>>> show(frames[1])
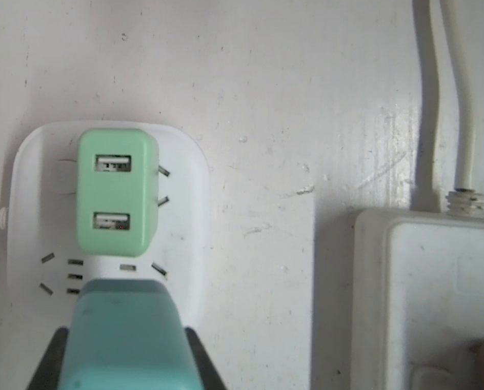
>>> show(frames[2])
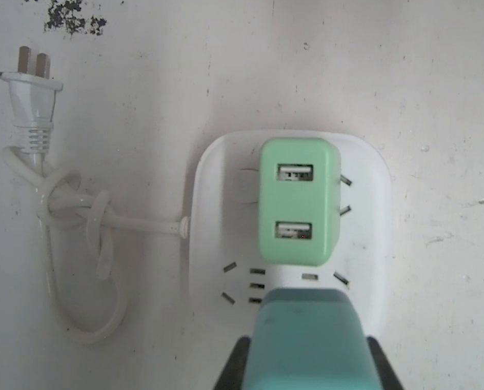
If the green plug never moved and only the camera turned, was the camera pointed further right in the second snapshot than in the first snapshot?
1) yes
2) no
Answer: 2
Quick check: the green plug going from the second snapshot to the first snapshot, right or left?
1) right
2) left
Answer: 2
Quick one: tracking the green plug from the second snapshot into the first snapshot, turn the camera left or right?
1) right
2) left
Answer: 2
